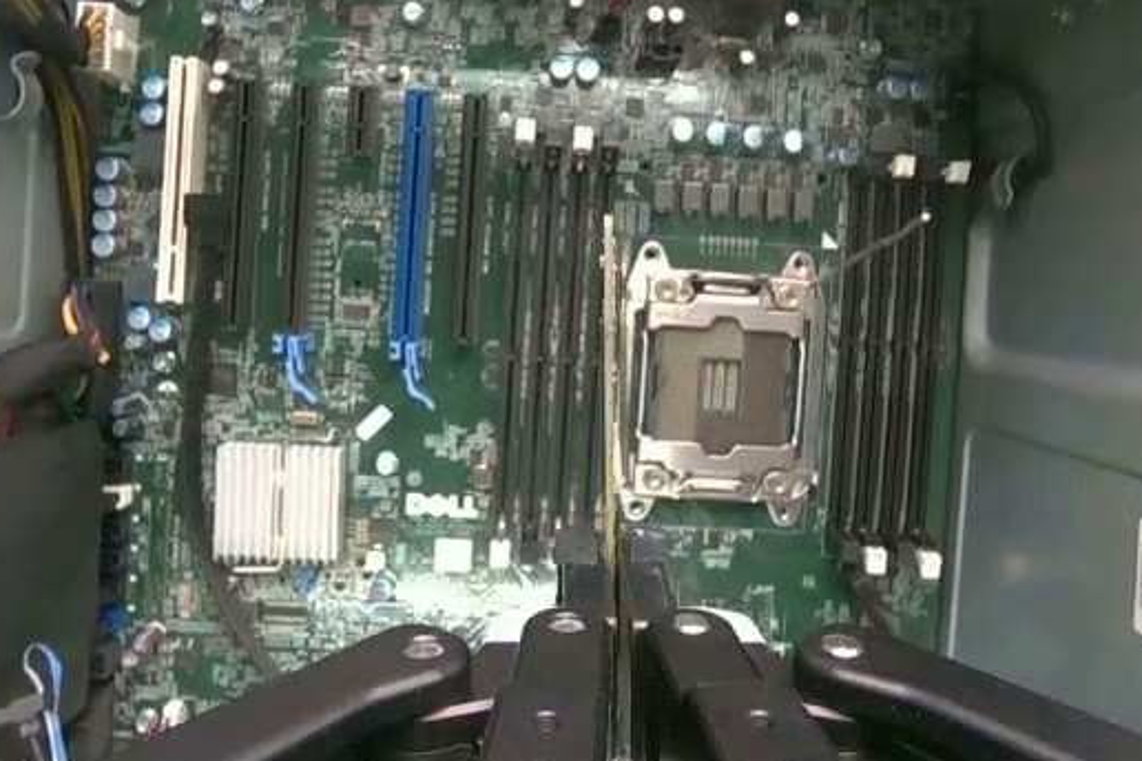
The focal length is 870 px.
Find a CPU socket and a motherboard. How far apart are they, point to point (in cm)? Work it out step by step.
CPU socket: pixel (722, 348), depth ≈ 32.3 cm
Motherboard: pixel (580, 259), depth ≈ 32.1 cm
Offset in the image plane ≈ 6.2 cm
Depth offset = 32.3 − 32.1 = 0.2 cm
Distance = √(offset in the image plane² + depth offset²) = √(6.2² + 0.2²) = 6.2 cm
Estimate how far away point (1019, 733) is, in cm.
8.4
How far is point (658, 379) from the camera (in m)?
0.32
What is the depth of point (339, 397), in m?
0.32
